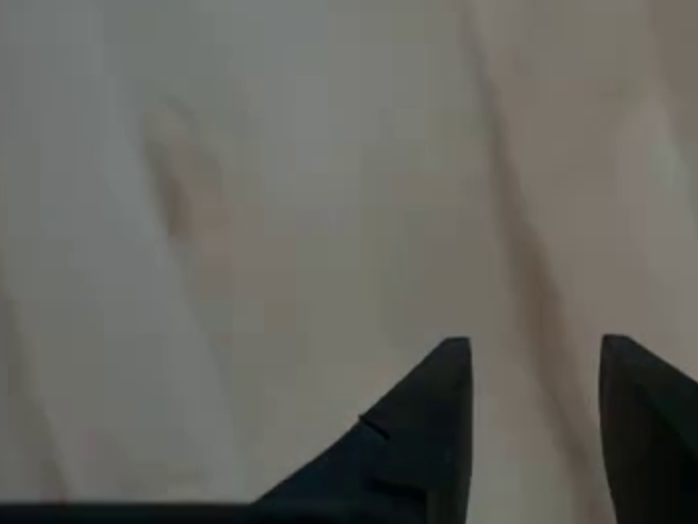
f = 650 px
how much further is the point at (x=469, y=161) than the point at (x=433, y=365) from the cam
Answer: 79 mm.
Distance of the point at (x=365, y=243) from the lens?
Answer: 174 mm.
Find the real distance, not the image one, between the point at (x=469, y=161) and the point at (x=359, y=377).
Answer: 65 mm.
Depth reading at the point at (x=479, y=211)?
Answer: 170 mm.
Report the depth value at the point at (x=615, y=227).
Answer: 167 mm.
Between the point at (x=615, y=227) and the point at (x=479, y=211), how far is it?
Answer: 38 mm.
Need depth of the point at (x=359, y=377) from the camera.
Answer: 177 mm.
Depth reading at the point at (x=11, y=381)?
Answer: 185 mm.
